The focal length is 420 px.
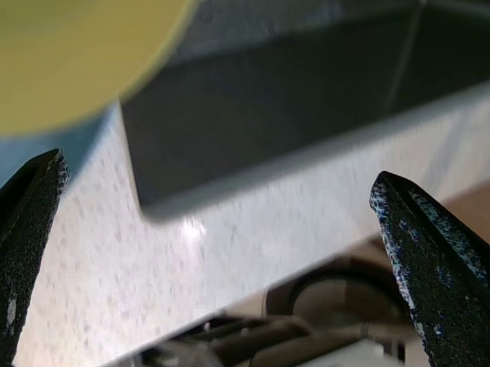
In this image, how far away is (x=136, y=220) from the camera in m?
0.242

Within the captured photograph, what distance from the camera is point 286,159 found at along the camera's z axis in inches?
11.24

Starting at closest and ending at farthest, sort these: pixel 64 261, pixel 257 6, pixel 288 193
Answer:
pixel 64 261 → pixel 288 193 → pixel 257 6

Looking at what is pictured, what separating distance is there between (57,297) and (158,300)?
73 mm

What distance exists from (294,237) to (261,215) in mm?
49

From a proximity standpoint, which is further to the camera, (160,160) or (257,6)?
(257,6)

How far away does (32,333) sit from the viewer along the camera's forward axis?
0.231 m

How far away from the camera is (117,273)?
0.251 m

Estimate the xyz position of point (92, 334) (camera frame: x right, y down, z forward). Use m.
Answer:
(-0.099, 0.098, 0.261)

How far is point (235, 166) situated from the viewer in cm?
27.5

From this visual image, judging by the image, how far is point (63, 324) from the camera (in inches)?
9.58

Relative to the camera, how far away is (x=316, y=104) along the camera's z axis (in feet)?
1.152

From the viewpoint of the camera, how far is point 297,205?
1.065ft

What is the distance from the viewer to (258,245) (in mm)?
320

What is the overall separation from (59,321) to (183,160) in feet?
0.416

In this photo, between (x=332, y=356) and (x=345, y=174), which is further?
(x=332, y=356)

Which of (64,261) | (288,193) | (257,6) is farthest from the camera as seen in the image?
(257,6)

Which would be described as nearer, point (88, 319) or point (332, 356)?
point (88, 319)

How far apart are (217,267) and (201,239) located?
33 mm

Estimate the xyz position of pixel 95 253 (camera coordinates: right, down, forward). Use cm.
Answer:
(-8.7, 4.1, 23.5)

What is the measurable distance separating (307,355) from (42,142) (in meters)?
0.413

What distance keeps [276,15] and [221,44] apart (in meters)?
0.073

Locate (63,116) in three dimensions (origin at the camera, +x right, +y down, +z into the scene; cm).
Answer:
(-5.5, -2.0, 12.2)
